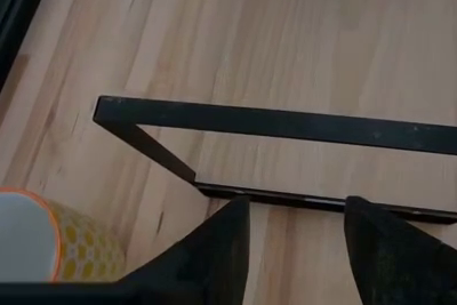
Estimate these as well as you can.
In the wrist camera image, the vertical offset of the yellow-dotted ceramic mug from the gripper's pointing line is 7.5 centimeters down.
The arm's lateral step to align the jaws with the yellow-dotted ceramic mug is 17.4 centimeters to the left.
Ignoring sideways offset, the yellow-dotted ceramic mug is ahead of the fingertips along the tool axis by 10.2 centimeters.
